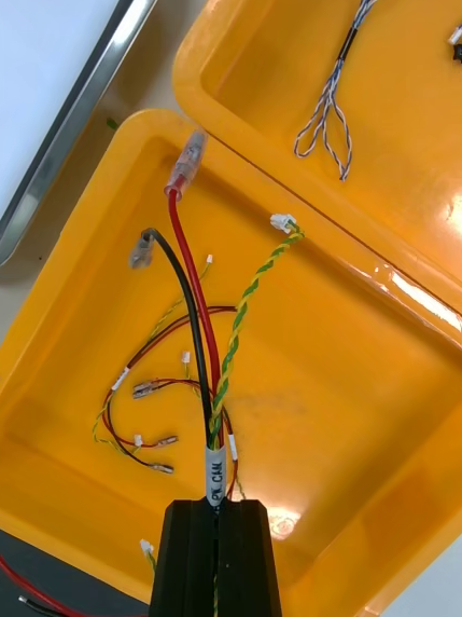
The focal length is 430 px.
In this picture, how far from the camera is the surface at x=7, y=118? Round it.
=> It's roughly 0.28 metres from the lens.
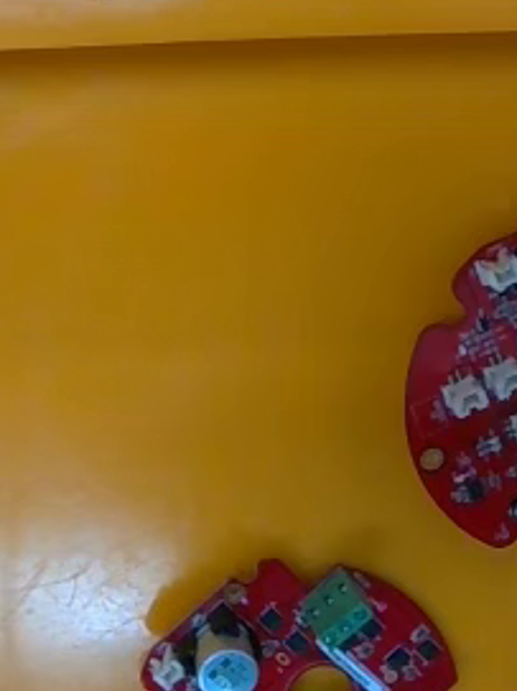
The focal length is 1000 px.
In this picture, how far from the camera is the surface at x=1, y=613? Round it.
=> It's roughly 0.28 metres from the lens.
